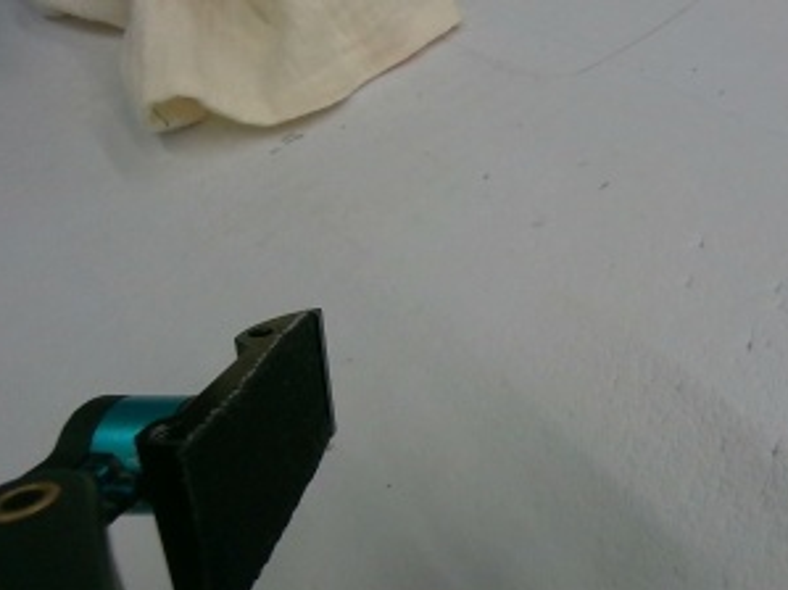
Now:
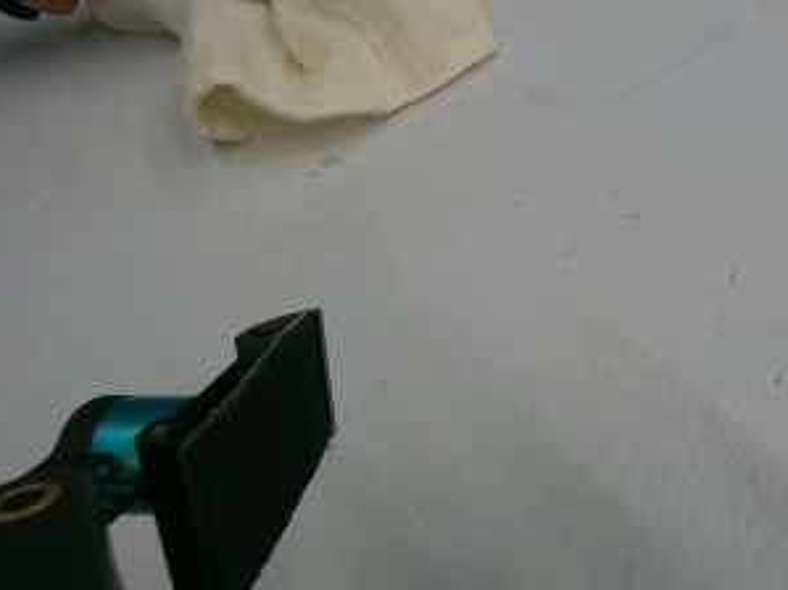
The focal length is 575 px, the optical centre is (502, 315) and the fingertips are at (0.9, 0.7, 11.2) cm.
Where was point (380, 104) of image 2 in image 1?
[342, 91]
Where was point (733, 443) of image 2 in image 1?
[705, 410]
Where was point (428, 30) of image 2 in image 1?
[389, 2]
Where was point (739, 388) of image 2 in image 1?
[710, 355]
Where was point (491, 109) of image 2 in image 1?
[456, 82]
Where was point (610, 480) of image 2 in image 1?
[580, 450]
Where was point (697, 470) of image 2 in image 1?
[668, 437]
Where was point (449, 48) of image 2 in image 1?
[410, 21]
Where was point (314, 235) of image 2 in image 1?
[276, 213]
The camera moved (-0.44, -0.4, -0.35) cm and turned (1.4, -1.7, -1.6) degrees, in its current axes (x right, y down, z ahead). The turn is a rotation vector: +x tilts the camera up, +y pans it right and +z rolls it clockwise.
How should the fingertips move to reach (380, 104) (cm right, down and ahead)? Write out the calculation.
In image 1: (342, 91)
Lens distortion: small
With the camera's turn undone = (342, 91) rotated by (-1.4, 1.7, 1.6) degrees = (368, 105)
Parallax in x = 368 - 380 = -12 px
Pixels from centre = 368 - 502 = -134 px
Depth = (focal length · move right - pixels from centre · move ahead) / parallax = (575 · (-0.44) - (-134) · (-0.35)) / (-12) = (-253 - 46.9) / (-12) = -299.9 / (-12) = 25.0 cm
Right of the camera = (x - centre x) · depth / focal length = (380 - 502) · 25.0 / 575 = -5.3 cm
Down from the camera = (y - centre y) · depth / focal length = (104 - 315) · 25.0 / 575 = -9.2 cm
Offset = (right, down, depth) - fingertips = (-5.3, -9.2, 25.0) - (0.9, 0.7, 11.2) = (-6.2, -9.9, 13.8) cm
Between the fingers? no
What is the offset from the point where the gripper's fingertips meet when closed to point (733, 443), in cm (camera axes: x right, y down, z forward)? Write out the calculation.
In image 1: (705, 410)
Lens distortion: small
With the camera's turn undone = (705, 410) rotated by (-1.4, 1.7, 1.6) degrees = (722, 432)
Parallax in x = 722 - 733 = -11 px
Pixels from centre = 722 - 502 = 220 px
Depth = (focal length · move right - pixels from centre · move ahead) / parallax = (575 · (-0.44) - 220 · (-0.35)) / (-11) = (-253 - (-77)) / (-11) = -176 / (-11) = 16.0 cm
Right of the camera = (x - centre x) · depth / focal length = (733 - 502) · 16.0 / 575 = 6.4 cm
Down from the camera = (y - centre y) · depth / focal length = (443 - 315) · 16.0 / 575 = 3.6 cm
Offset = (right, down, depth) - fingertips = (6.4, 3.6, 16.0) - (0.9, 0.7, 11.2) = (5.5, 2.9, 4.8) cm
Between the fingers? no
